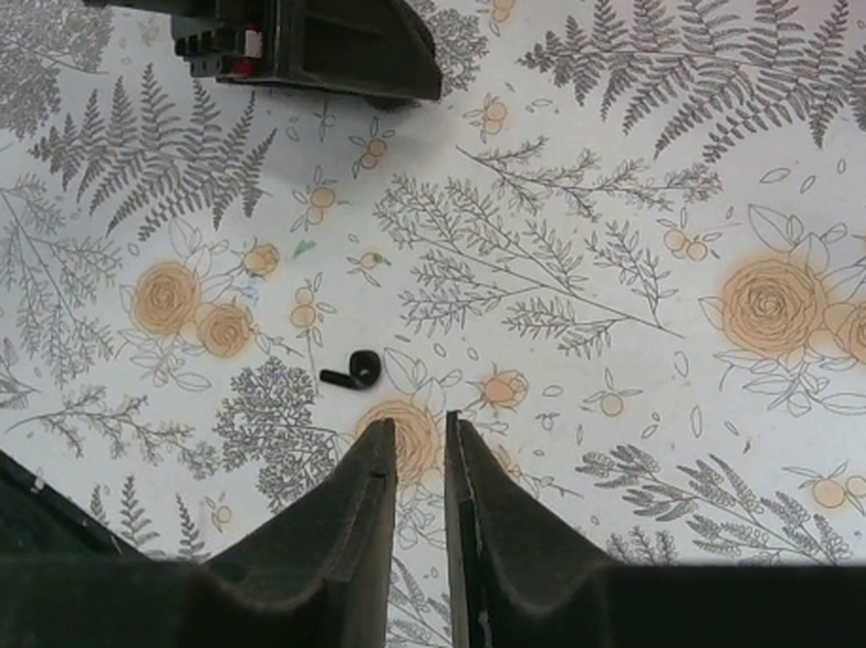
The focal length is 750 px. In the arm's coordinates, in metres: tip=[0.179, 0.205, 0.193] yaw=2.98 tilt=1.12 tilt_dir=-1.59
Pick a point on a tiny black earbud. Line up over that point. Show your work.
Tiny black earbud: at (363, 361)
Where the gripper would land: (540, 476)
Offset right in the picture ~ -0.078 m
Offset up in the picture ~ 0.052 m
Picture right, in the arm's axes = (cos(yaw), sin(yaw)) = (cos(2.98), sin(2.98)) = (-0.987, 0.161)
Picture up, in the arm's axes = (-sin(yaw), cos(yaw)) = (-0.161, -0.987)
Move = offset right * picture right + offset up * picture up = -0.078 * (-0.987, 0.161) + 0.052 * (-0.161, -0.987) = (0.069, -0.064) m
Goal = tip + move = (0.179, 0.205) + (0.069, -0.064) = (0.248, 0.141) m
Distance to move = sqrt(0.069**2 + (-0.064)**2) = 0.094 m
Lined up already (within 0.02 m)? 0.094 >= 0.02, so no
